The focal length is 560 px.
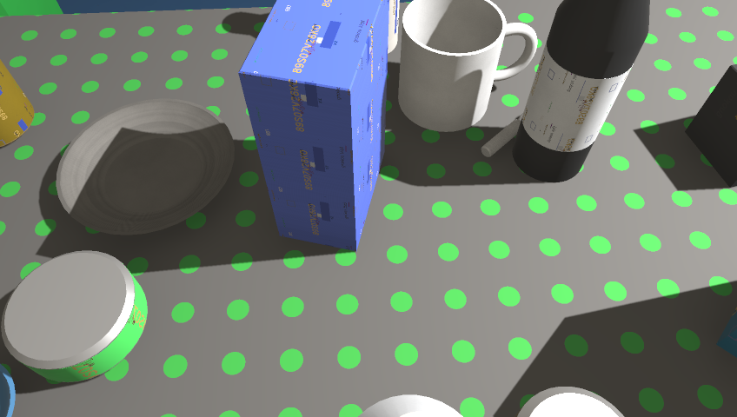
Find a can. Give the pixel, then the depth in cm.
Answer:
[75,316], 36.6 cm

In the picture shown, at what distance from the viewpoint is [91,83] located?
537 millimetres

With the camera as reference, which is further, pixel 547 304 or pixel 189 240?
pixel 189 240

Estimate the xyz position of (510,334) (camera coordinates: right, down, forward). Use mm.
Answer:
(100, 89, 395)

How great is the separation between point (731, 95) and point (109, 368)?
50.2 cm

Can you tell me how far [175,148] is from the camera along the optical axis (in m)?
0.49

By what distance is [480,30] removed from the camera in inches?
19.42

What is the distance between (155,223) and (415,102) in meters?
0.23

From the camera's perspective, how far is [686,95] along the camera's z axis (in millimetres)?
527

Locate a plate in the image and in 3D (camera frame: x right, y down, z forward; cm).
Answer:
[145, 167], at (-18.8, -3.5, 47.5)

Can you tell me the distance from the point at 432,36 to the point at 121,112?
0.928ft

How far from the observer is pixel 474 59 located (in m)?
0.44

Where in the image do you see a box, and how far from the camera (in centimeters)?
(320, 114), 31.4 centimeters

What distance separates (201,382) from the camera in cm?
37.7

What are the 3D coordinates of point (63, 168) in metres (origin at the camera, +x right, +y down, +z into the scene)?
(-0.245, -0.032, 0.453)

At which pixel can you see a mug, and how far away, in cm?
(454, 77), 44.9 cm

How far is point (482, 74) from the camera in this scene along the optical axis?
1.493 ft

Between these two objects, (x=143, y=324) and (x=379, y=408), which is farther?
(x=143, y=324)

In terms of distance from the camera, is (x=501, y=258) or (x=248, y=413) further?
(x=501, y=258)

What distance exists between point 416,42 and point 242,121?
175 millimetres

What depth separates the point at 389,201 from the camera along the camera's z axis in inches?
18.10
